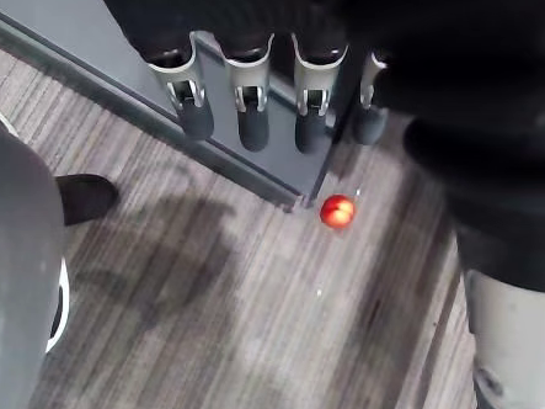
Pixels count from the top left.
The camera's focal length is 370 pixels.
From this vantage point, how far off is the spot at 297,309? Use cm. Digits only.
65.0

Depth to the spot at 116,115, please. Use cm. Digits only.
57.7

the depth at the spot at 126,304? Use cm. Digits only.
56.2

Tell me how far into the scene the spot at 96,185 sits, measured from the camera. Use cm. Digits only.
53.8

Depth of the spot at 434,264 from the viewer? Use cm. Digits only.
75.8

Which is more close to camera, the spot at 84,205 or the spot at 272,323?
spot at 84,205

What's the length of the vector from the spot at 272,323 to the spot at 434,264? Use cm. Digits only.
37.0

